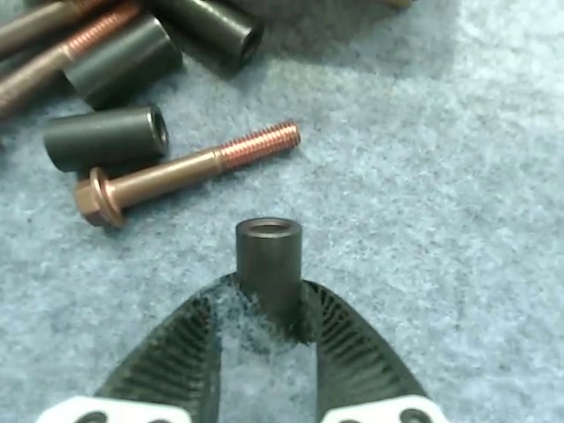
Longest side of the short grey metal sleeve at (137, 56) — how long? Report lengths in cm.
Looks like 3.4cm.

